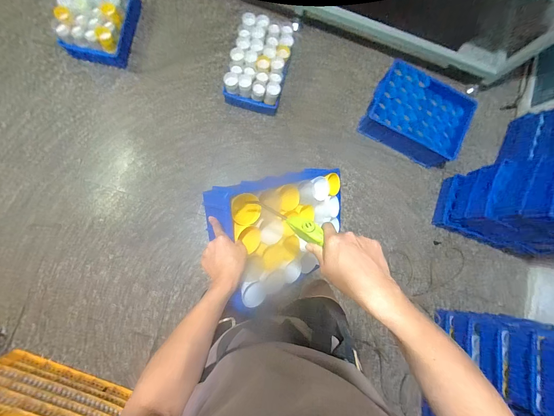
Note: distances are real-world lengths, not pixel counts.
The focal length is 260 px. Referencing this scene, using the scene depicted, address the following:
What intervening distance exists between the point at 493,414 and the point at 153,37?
1893 millimetres

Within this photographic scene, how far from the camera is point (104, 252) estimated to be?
3.761ft

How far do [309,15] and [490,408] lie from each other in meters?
1.761

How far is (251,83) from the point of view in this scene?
1.248 m

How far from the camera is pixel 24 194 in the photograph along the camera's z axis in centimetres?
116.9

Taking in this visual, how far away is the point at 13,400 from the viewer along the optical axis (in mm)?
824

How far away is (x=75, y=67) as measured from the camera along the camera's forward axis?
4.519 feet

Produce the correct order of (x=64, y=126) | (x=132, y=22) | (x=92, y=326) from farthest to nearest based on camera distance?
(x=132, y=22) → (x=64, y=126) → (x=92, y=326)

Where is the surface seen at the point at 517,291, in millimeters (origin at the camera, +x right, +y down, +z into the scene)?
(1182, 415, 1316)

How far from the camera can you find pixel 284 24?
4.345 ft

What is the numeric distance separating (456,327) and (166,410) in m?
1.316

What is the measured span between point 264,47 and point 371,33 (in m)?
0.682

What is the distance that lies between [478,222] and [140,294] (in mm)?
1560

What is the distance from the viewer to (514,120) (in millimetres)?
1492

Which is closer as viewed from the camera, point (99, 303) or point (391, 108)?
point (99, 303)

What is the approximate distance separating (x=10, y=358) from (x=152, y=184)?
87.5cm

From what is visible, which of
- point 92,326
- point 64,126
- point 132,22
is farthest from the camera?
point 132,22

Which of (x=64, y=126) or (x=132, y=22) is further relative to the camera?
(x=132, y=22)

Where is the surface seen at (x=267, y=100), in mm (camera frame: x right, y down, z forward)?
(-47, -518, 1283)

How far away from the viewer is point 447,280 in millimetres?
1324

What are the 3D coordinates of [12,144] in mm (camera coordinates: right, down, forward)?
(-1268, -302, 1218)

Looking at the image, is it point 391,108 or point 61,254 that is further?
point 391,108

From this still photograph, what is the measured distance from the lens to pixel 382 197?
4.459 ft
